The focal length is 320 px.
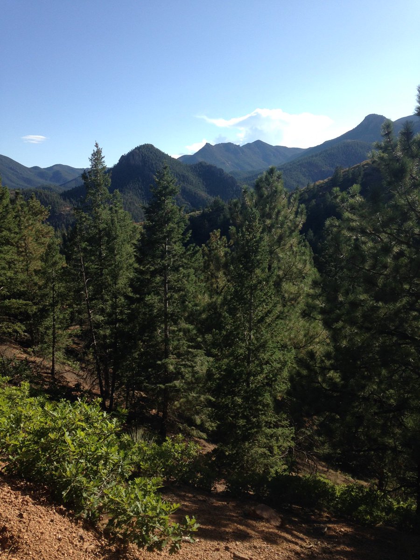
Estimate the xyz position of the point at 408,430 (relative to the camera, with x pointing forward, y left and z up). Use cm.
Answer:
(617, -379, -288)

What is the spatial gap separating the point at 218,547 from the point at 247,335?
21.3ft

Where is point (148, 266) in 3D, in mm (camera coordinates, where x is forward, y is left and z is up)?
(13711, 2606, 585)

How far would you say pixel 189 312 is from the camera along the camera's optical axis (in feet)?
49.2

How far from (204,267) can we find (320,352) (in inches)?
522

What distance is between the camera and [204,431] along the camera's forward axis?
17594 millimetres

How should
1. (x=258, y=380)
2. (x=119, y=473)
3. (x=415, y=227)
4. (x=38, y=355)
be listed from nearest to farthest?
(x=119, y=473)
(x=415, y=227)
(x=258, y=380)
(x=38, y=355)

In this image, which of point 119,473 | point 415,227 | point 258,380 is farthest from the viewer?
point 258,380

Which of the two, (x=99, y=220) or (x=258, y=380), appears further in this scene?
(x=99, y=220)

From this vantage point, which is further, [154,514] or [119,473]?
[119,473]

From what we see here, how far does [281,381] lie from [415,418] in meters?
4.04

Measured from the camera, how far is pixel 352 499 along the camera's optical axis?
7.36 metres

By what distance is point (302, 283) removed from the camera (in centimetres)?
1458

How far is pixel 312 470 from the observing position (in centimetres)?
1190

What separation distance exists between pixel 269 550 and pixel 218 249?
16.9m

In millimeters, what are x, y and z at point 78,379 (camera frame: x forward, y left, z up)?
(22969, 9379, -7088)

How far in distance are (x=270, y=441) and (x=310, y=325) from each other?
4104 mm

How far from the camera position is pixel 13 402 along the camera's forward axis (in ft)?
18.1

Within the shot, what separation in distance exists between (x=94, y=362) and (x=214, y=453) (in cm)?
1168

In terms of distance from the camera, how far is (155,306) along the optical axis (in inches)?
523

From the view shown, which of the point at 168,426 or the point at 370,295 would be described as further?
the point at 168,426

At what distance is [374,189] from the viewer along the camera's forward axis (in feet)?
23.9

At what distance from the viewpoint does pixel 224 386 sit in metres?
10.5
